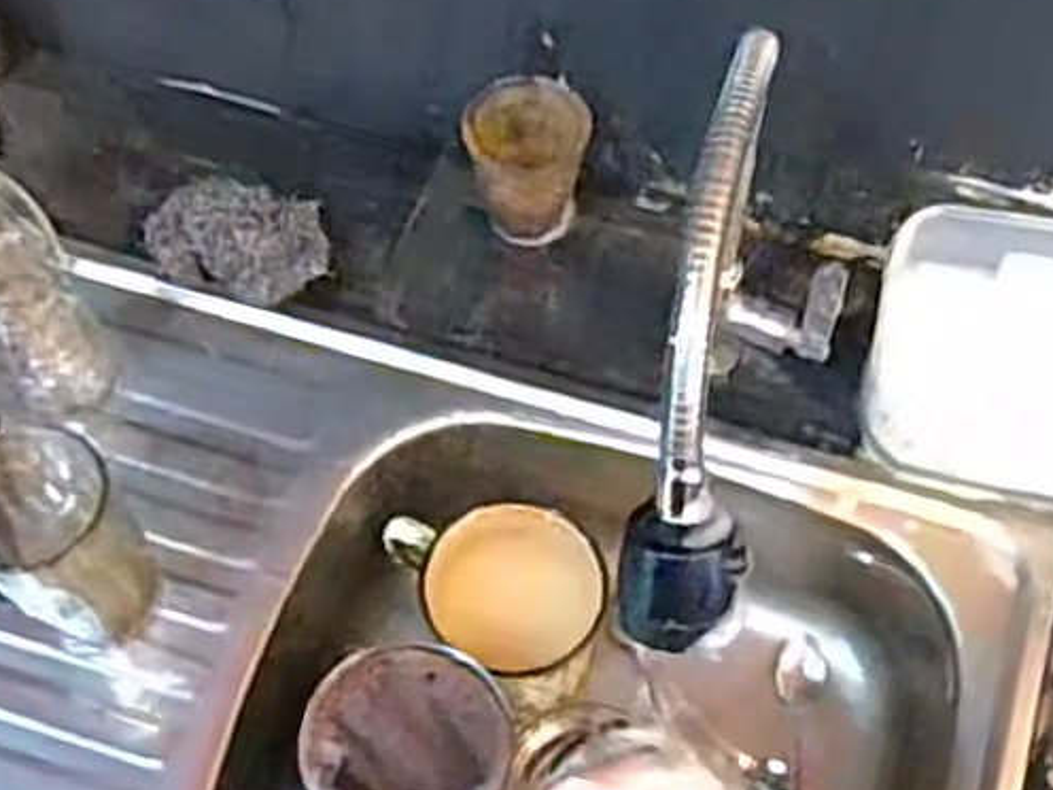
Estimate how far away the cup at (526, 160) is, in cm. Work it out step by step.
Opposite edges: (526, 75), (526, 248)
Real size ≈ 10.5 cm
Size in pixels = 248 - 75 = 173 px
Focal length ≈ 1280 px
Distance from the camera = focal length * real size / size in pixels = 1280 * 10.5 / 173 = 77.7 cm
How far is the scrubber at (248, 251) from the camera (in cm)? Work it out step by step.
Opposite edges: (148, 213), (331, 270)
Real size ≈ 11.5 cm
Size in pixels = sqrt((331 - 148)^2 + (270 - 213)^2) = 192 px
Distance from the camera = focal length * real size / size in pixels = 1280 * 11.5 / 192 = 76.7 cm
